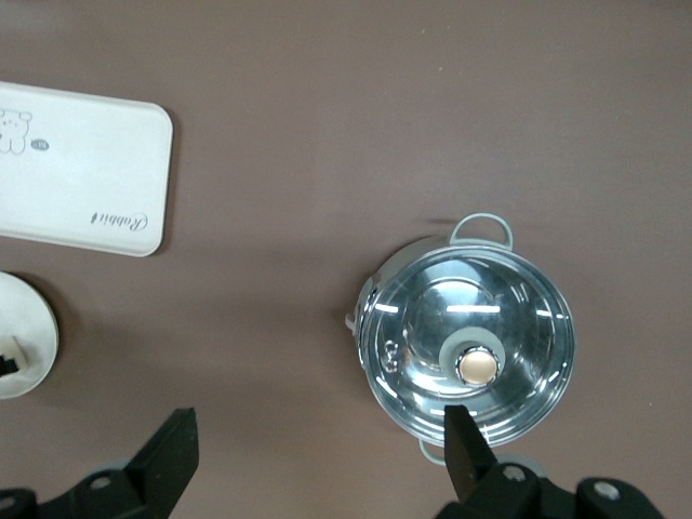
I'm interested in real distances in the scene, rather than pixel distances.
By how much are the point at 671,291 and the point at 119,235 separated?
800 millimetres

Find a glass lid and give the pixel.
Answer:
(465,353)

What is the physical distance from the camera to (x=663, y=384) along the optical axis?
1.964 ft

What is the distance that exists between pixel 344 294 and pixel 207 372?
24.5 cm

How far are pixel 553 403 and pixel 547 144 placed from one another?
1.116ft

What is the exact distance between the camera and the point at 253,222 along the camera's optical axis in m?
0.61

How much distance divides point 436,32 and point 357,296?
1.248 ft

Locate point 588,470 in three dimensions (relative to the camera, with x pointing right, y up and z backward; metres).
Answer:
(0.360, -0.314, -0.620)

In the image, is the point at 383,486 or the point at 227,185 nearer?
the point at 227,185

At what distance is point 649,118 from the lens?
55.9cm

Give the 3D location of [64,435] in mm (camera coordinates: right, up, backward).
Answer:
(-457, -280, -666)

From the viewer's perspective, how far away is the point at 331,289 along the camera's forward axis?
0.61m

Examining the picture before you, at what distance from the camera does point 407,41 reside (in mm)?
567

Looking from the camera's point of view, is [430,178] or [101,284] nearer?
[430,178]

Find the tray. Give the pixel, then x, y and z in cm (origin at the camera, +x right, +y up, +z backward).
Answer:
(77,178), at (-40.0, 12.1, -61.2)

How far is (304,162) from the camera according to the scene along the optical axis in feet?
1.95

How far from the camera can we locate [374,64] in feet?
1.88

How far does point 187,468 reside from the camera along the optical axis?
14.0 cm
